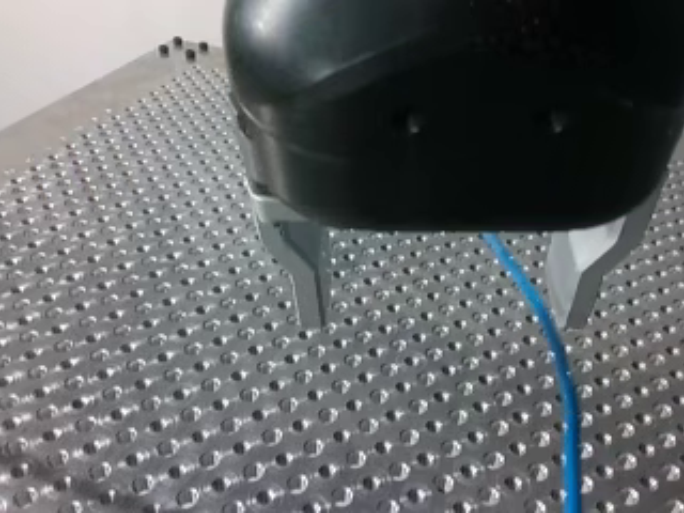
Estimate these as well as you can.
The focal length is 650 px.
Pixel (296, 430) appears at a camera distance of 30.3 centimeters.
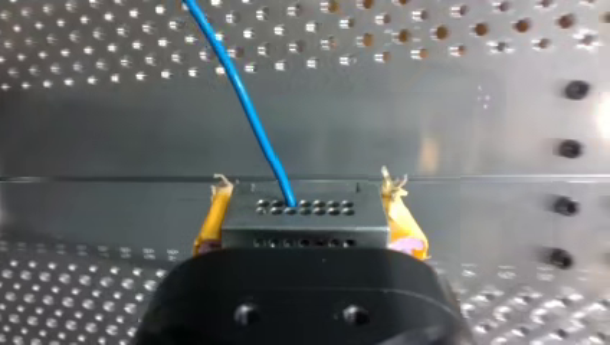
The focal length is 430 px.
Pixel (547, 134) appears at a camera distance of 24.9 centimeters.
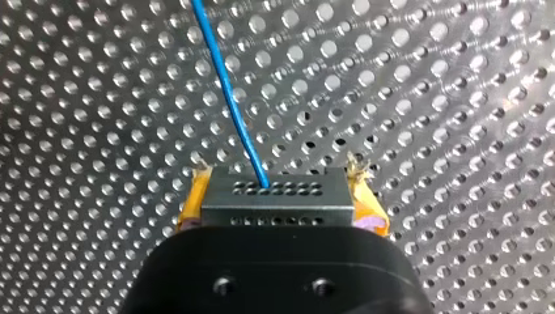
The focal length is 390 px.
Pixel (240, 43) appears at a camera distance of 22.7 centimeters.
